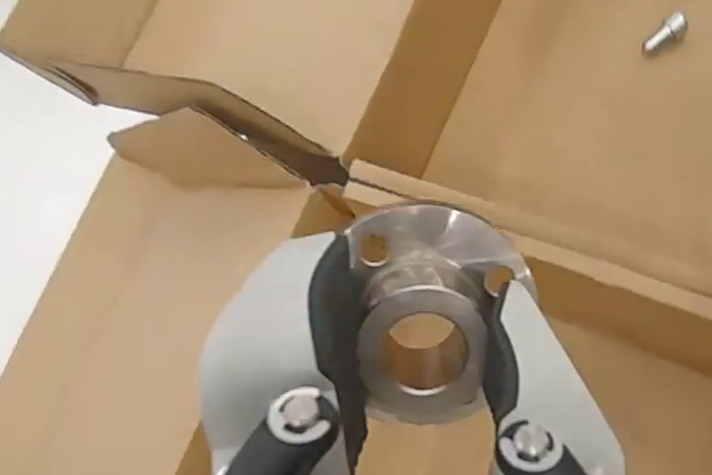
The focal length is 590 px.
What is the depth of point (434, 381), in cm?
13.1
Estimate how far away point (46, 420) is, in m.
0.356
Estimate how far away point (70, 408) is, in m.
0.338
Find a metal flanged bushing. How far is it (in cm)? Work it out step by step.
Pixel: (428, 266)
Edge pixels: (436, 204), (453, 420)
Span in pixels = sqrt((453 - 436)^2 + (420 - 204)^2) = 217 px
True span ≈ 4.9 cm
Distance = focal length * true span / span in pixels = 590 * 4.9 / 217 = 13.3 cm
